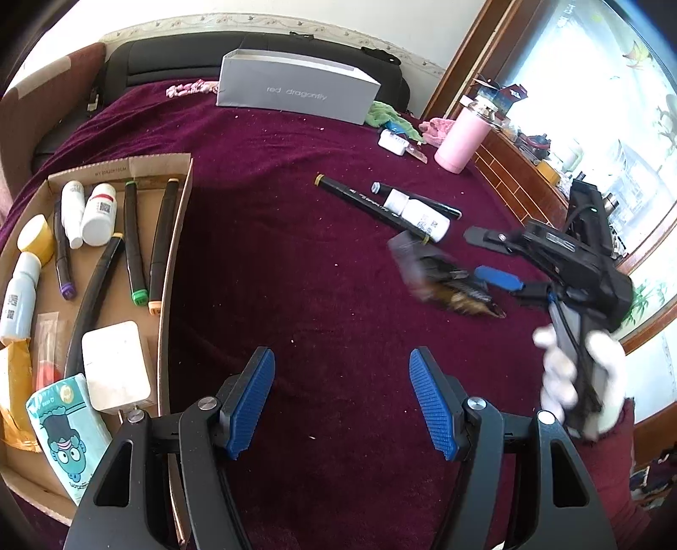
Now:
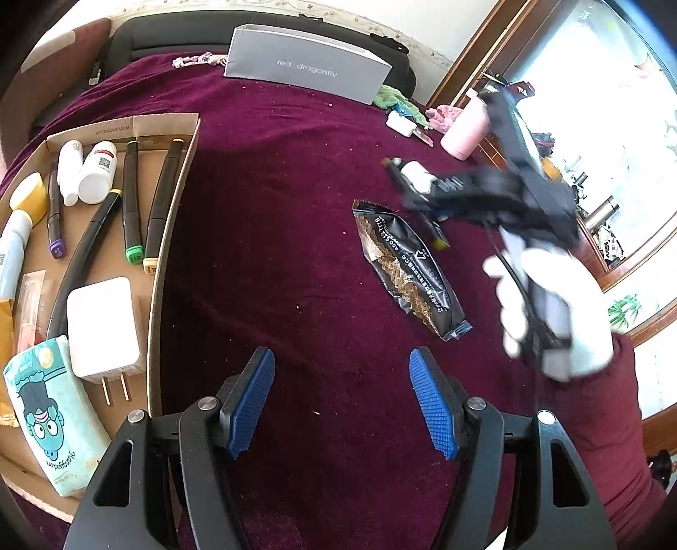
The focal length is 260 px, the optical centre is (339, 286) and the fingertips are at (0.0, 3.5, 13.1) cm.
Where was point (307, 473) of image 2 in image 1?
[301, 489]
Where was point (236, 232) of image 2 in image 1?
[232, 272]
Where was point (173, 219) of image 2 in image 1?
[173, 263]
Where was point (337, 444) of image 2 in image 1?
[330, 463]
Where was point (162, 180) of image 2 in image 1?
[160, 222]
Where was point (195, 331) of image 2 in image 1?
[199, 367]
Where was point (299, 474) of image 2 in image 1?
[294, 489]
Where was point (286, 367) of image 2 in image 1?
[279, 396]
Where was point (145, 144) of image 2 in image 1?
[143, 184]
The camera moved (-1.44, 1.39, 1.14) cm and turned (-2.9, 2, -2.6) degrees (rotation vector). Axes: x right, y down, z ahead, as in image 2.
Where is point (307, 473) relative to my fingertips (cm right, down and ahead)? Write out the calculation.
Same point in image 1: (301, 489)
Lens distortion: too large to triangulate
Depth: about 11.4 cm
Right of the camera: about -1.7 cm
Down from the camera: about 10.2 cm
From the fingertips = (right, down, depth) - fingertips = (-1.7, 10.2, 11.4) - (0.0, 3.5, 13.1) = (-1.7, 6.7, -1.7) cm
Would the fingertips close on that exact spot? no
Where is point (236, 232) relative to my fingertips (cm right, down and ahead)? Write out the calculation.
Same point in image 1: (232, 272)
Lens distortion: too large to triangulate
Depth: about 17.3 cm
Right of the camera: about -7.4 cm
Down from the camera: about -3.9 cm
From the fingertips = (right, down, depth) - fingertips = (-7.4, -3.9, 17.3) - (0.0, 3.5, 13.1) = (-7.4, -7.4, 4.2) cm
Would the fingertips close on that exact spot? no
